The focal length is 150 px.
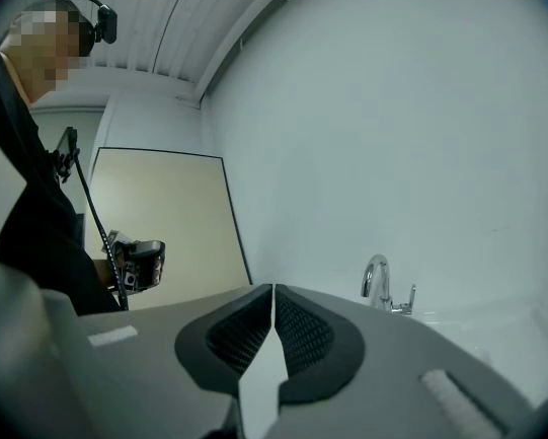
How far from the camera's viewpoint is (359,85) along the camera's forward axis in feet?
1.338

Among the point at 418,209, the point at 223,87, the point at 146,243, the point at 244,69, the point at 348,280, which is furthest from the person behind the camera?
the point at 223,87

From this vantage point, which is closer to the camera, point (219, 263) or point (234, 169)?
point (219, 263)

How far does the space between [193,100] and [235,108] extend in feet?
3.100

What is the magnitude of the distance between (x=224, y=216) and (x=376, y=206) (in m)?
0.895

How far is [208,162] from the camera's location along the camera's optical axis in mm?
1089

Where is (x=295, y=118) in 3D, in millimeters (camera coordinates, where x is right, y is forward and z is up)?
(101, 641, 482)

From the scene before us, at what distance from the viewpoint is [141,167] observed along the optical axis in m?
0.763

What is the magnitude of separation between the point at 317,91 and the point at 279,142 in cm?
30.5

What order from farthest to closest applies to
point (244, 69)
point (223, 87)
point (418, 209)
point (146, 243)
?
point (223, 87), point (244, 69), point (418, 209), point (146, 243)

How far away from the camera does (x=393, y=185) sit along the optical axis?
1.300ft

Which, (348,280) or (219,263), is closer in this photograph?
(348,280)

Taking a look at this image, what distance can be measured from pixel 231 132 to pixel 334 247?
3.602ft

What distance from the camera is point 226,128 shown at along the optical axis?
1.137 meters

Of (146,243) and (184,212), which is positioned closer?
(146,243)

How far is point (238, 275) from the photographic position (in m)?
0.946

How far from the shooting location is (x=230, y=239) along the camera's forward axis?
100.1 cm

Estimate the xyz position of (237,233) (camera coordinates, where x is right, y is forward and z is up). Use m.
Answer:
(-0.252, 1.048, -0.099)

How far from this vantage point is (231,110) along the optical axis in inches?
42.41

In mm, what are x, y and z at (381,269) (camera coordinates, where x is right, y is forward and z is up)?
(296, 366, -141)

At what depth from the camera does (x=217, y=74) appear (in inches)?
50.62

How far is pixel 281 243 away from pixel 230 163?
731 mm

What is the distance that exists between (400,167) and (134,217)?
1202mm
